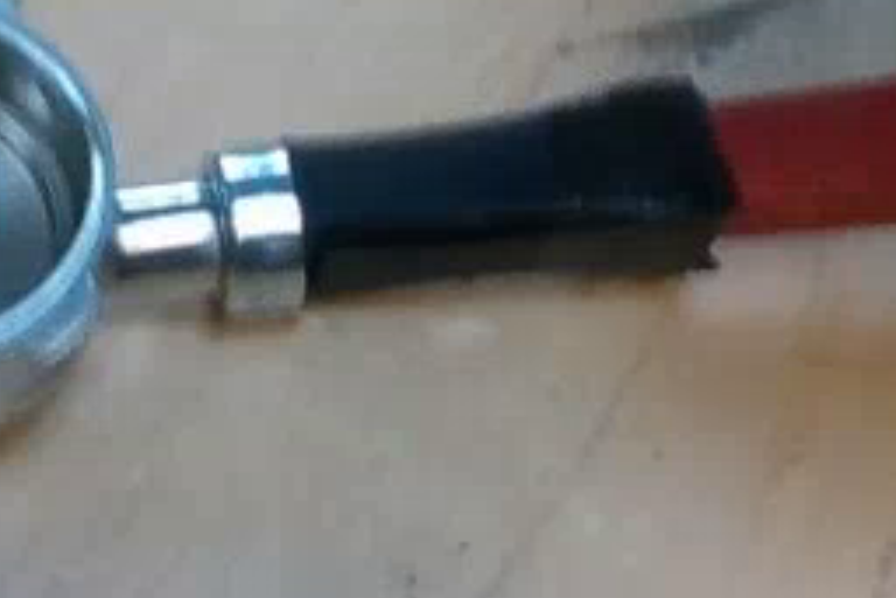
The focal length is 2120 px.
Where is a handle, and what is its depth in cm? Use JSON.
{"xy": [607, 183], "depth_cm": 33.5}
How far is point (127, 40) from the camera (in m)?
0.37
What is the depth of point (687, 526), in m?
0.34
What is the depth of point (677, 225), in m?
0.34
